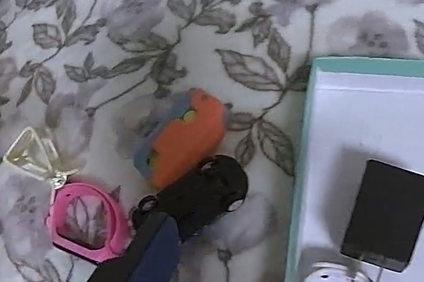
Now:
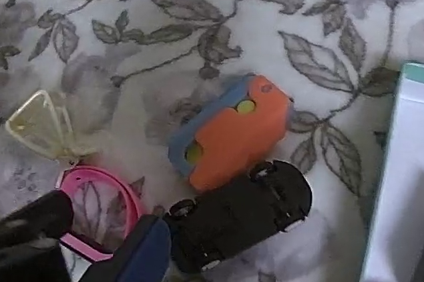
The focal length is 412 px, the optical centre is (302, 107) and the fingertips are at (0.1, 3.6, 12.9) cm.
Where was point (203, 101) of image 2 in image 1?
[160, 117]
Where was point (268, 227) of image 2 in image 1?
[215, 209]
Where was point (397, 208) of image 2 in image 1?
[326, 181]
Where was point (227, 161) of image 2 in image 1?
[178, 161]
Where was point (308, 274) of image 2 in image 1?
[257, 246]
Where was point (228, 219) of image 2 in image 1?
[184, 208]
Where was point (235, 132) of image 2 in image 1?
[183, 137]
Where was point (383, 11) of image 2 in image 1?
[304, 16]
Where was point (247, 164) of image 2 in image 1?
[194, 161]
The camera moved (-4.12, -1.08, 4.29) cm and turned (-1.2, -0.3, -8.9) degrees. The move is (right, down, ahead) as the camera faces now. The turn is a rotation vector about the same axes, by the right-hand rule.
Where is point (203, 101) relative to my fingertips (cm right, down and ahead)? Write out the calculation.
Same point in image 1: (160, 117)
Lens distortion: too large to triangulate
Estimated depth ~ 24.3 cm
Right of the camera = (x - centre x) * depth / focal length = (203 - 302) * 24.3 / 412 = -5.8 cm
Down from the camera = (y - centre y) * depth / focal length = (101 - 107) * 24.3 / 412 = -0.4 cm
From the fingertips = (right, down, depth) - fingertips = (-5.8, -0.4, 24.3) - (0.1, 3.6, 12.9) = (-5.9, -4.0, 11.4) cm
Would closing now pinch that exact spot? no
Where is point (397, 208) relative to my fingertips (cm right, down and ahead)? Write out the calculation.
Same point in image 1: (326, 181)
Lens distortion: small
Corrected for the turn = (326, 181) rotated by (1.2, 0.3, 8.9) degrees = (317, 175)
Disparity in x = 317 - 397 = -80 px
Pixels from centre = 317 - 302 = 15 px
Depth = (focal length * move right - pixels from centre * move ahead) / disparity = (412 * (-4.12) - 15 * 4.29) / (-80) = (-1697.44 - 64.35) / (-80) = -1761.79 / (-80) = 22.0 cm
Right of the camera ~ 5.3 cm
Down from the camera ~ 5.6 cm
From the fingertips = (right, down, depth) - fingertips = (5.3, 5.6, 22.0) - (0.1, 3.6, 12.9) = (5.2, 2.0, 9.1) cm
Would closing now pinch that exact spot? no
